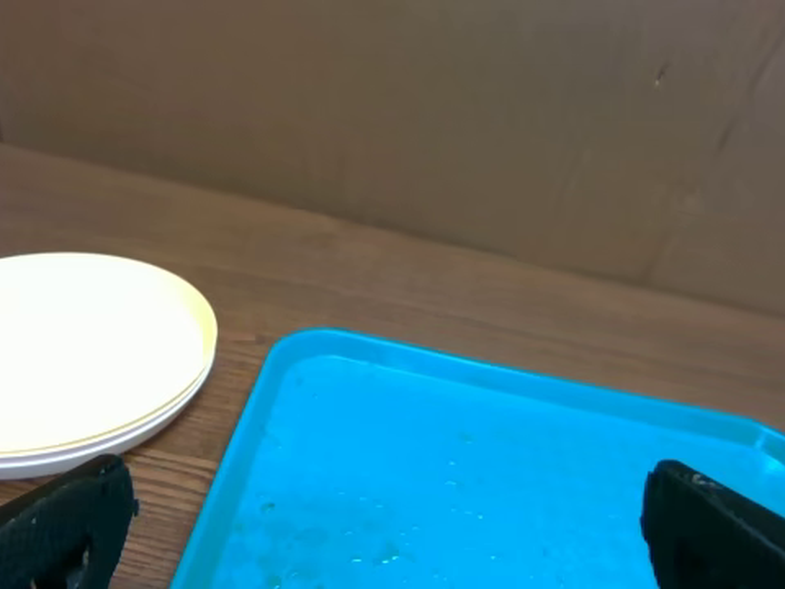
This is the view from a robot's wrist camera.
To keep away from the white plate at pixel <31, 350>, should the gripper head left or head right? right
Given that the large turquoise-blue rectangular plastic tray at pixel <430, 468> won't move, must the white plate at pixel <31, 350> go left or right to reach it? right
To reach the white plate at pixel <31, 350>, which vertical direction in the picture must the large turquoise-blue rectangular plastic tray at pixel <430, 468> travel? up
